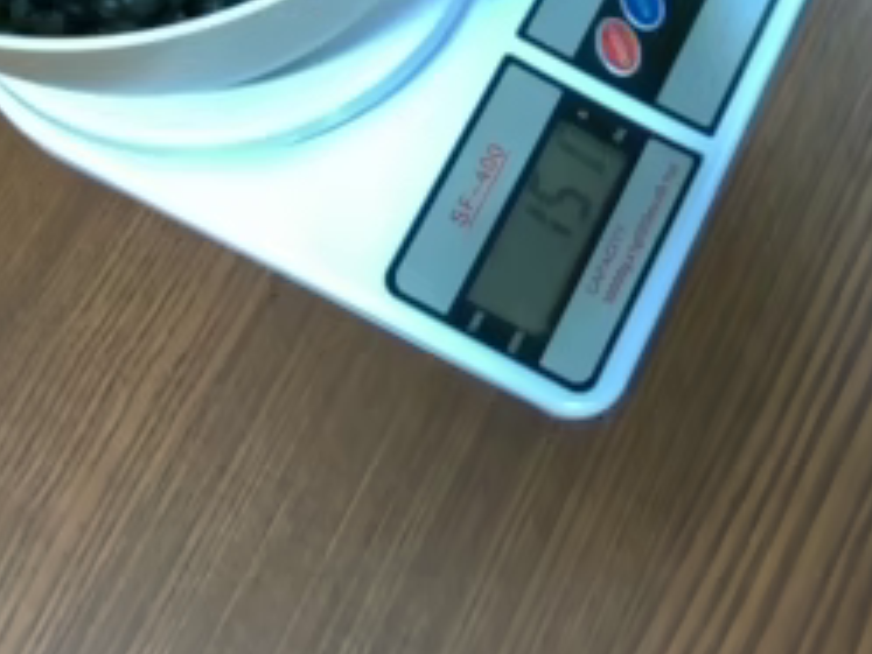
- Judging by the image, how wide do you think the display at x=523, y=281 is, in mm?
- Approximately 20mm
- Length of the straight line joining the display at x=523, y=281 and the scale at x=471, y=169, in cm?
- Approximately 3.0cm
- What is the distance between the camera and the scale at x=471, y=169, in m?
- Approximately 0.279m
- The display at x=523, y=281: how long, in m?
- Approximately 0.051m
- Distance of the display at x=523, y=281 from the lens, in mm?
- Approximately 274mm
